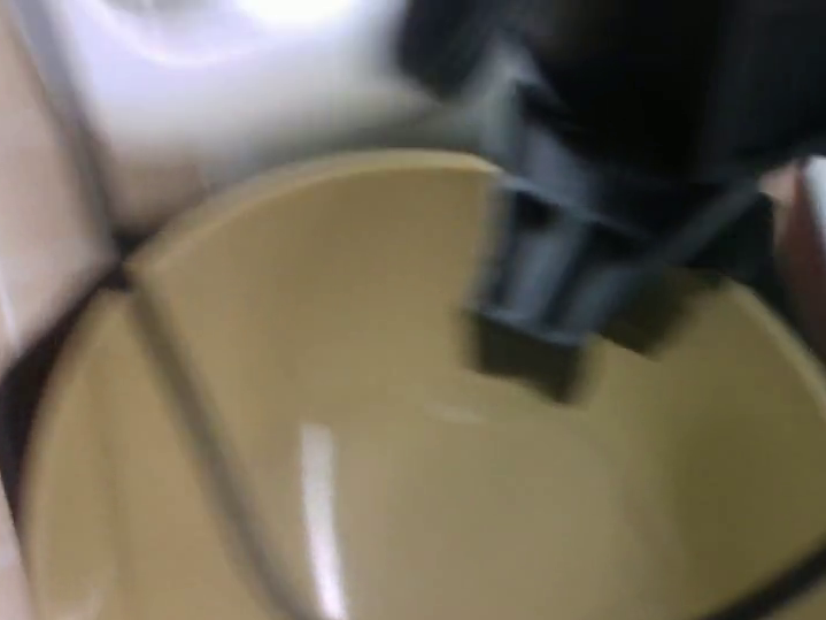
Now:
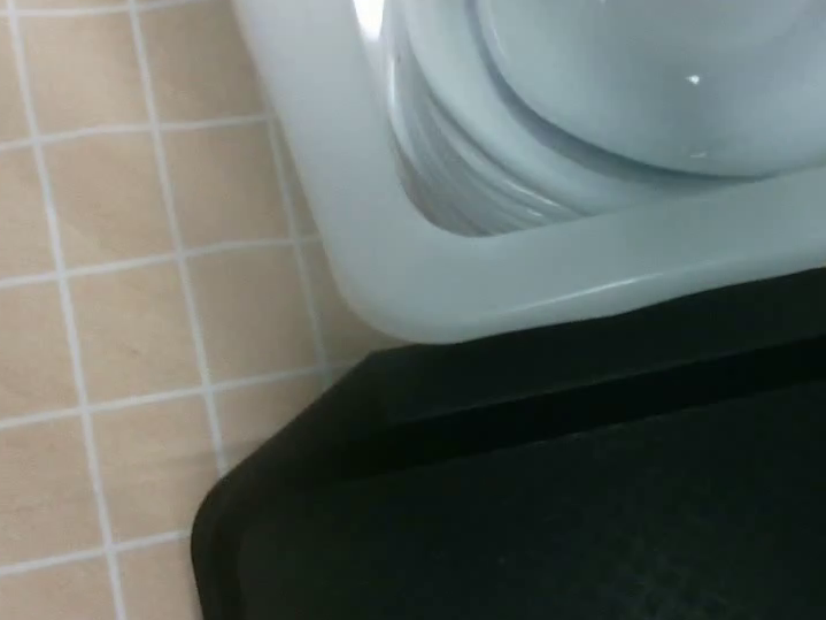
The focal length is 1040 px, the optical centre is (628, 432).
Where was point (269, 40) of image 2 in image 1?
out of view
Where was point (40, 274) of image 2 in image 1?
out of view
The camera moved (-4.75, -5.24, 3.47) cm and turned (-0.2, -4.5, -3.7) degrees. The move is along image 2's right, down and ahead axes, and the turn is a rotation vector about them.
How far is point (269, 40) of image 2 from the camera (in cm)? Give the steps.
Same point in image 1: out of view, so can't triangulate
Depth ≈ 23.3 cm
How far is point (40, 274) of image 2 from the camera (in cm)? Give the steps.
Same point in image 1: out of view, so can't triangulate
Depth ≈ 35.0 cm
